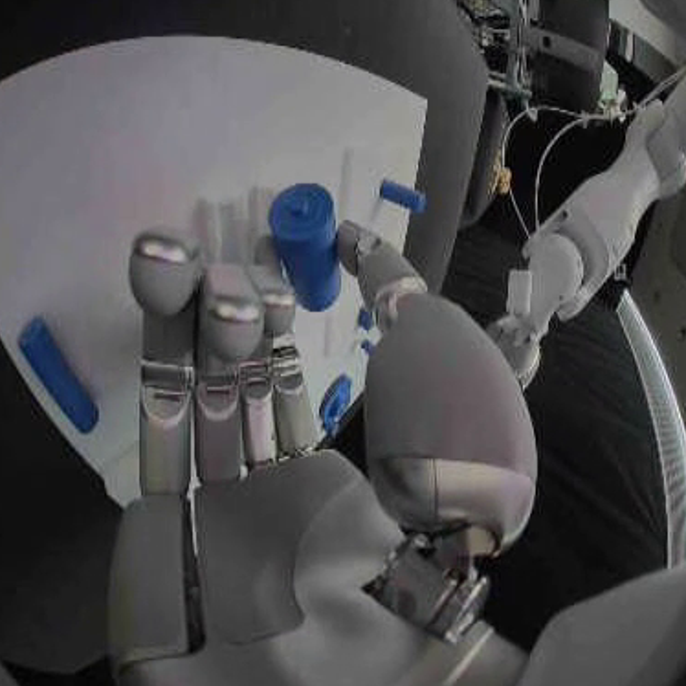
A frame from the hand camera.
Prompt: What's the extra depth of the surface at (483, 147) beyond the surface at (160, 213)? Measure in m.
Response: 0.941

Prompt: Checking: how far is the surface at (320, 331) from my camera right now? Measure in m.
Response: 0.235

Prompt: Of the surface at (325, 142) and the surface at (191, 221), which is a longer way from the camera?
Response: surface at (325, 142)

Prompt: I'd like to know the distance between the surface at (320, 331) and the surface at (483, 147). Measure in m.
Response: 1.368

Prompt: What distance separates the surface at (288, 173) from the camera? Measure in m.
Response: 0.129

